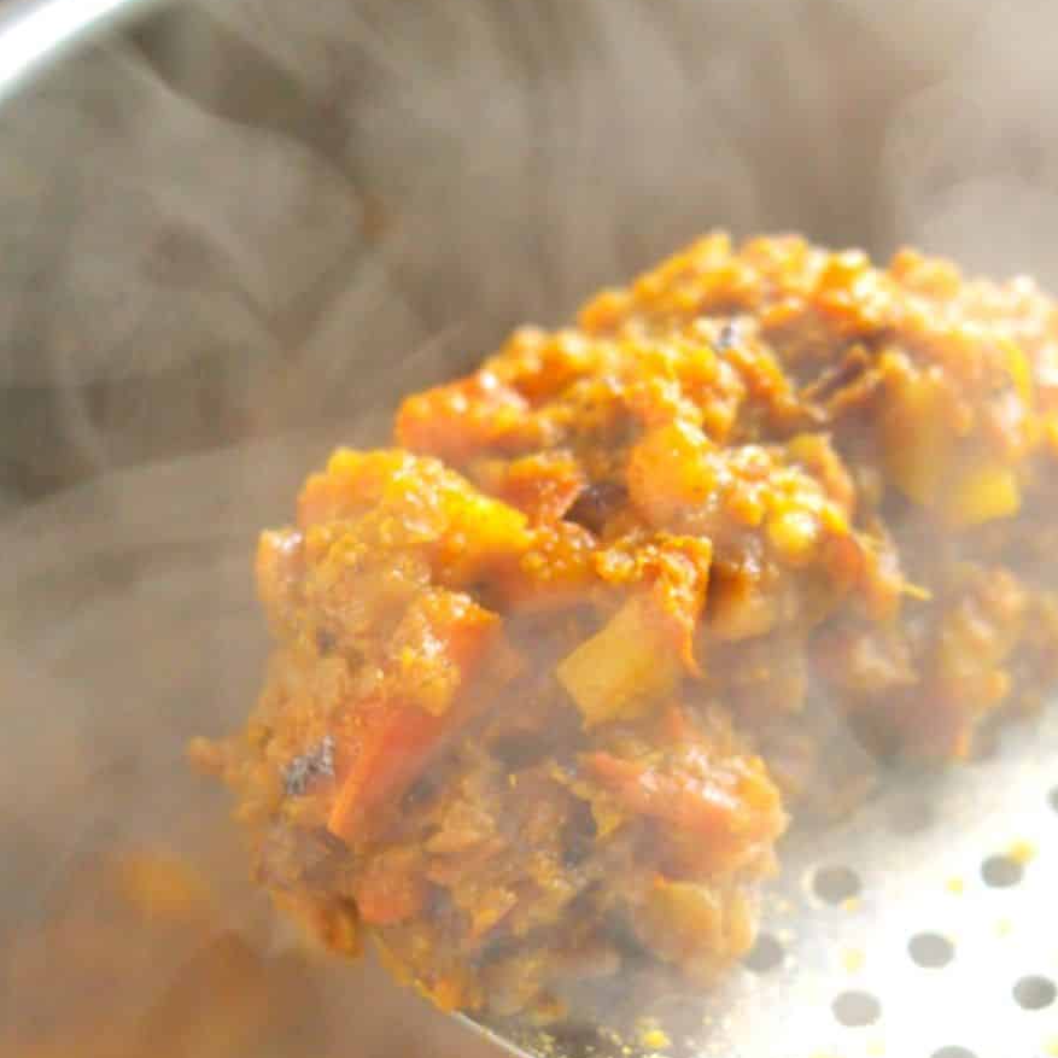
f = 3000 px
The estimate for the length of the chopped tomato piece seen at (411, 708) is 2.3 cm.
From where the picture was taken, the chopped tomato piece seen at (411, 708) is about 24.8 cm away.
